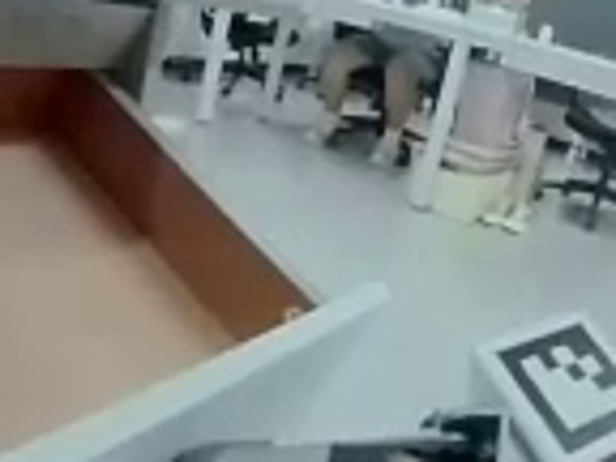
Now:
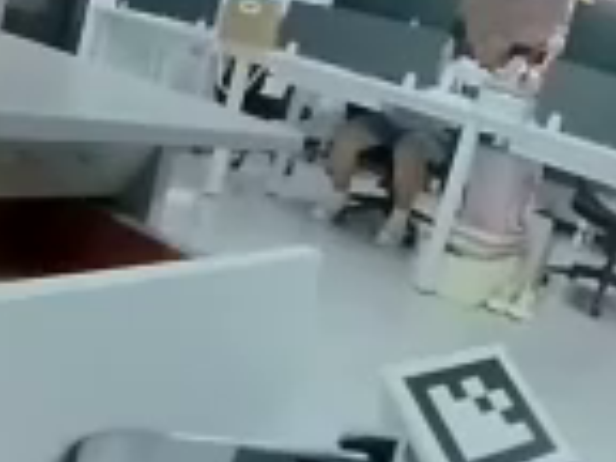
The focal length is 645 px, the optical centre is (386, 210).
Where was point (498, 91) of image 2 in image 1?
[488, 5]
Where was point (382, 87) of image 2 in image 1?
[371, 4]
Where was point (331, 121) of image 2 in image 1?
[320, 44]
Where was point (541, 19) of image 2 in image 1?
out of view
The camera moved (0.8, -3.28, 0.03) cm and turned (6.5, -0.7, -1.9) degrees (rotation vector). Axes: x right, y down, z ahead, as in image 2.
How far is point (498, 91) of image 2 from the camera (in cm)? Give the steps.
In image 1: (488, 5)
Lens distortion: too large to triangulate
Depth ≈ 227.8 cm
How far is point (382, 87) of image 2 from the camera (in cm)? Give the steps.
In image 1: (371, 4)
Lens distortion: small
Without the rotation = (371, 4) rotated by (-6.5, 0.7, 1.9) degrees = (385, 82)
Parallax in y = 82 − 87 = -5 px, too small to triangulate
Depth ≈ 236.0 cm
